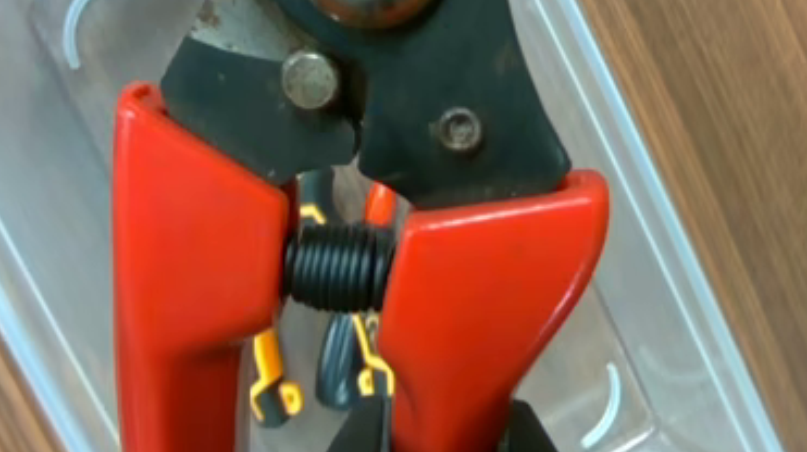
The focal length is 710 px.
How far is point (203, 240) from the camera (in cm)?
7.1
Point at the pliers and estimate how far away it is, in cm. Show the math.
Pixel: (396, 92)
Edges: (114, 192), (570, 168)
Apparent size = sqrt((570 - 114)^2 + (192 - 168)^2) = 457 px
Physical size ≈ 4.6 cm
Depth = focal length * physical size / apparent size = 710 * 4.6 / 457 = 7.1 cm
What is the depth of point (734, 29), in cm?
31.2
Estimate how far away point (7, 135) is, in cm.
28.2
